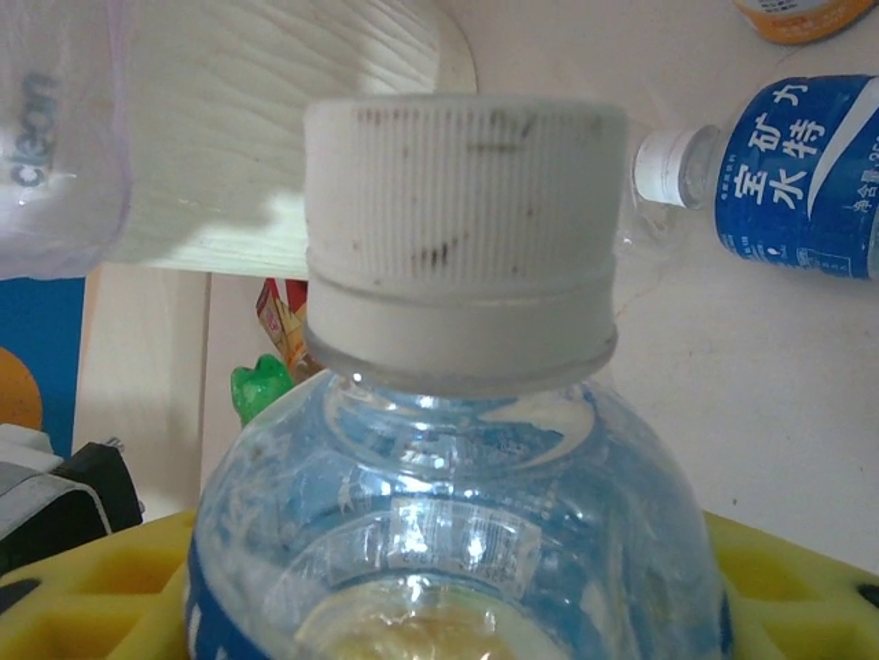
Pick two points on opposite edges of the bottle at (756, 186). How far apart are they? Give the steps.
True span: about 5.5 cm
Opposite edges: (756, 95), (756, 260)
Span in pixels = 260 - 95 = 165 px
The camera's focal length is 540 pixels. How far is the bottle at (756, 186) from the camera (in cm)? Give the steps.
Distance = focal length * true span / span in pixels = 540 * 5.5 / 165 = 18.0 cm
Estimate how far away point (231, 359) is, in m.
0.625
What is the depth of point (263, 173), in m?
0.274
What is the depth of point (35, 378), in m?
0.606
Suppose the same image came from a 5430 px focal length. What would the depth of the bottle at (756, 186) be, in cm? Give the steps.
Distance = focal length * true span / span in pixels = 5430 * 5.5 / 165 = 181.0 cm
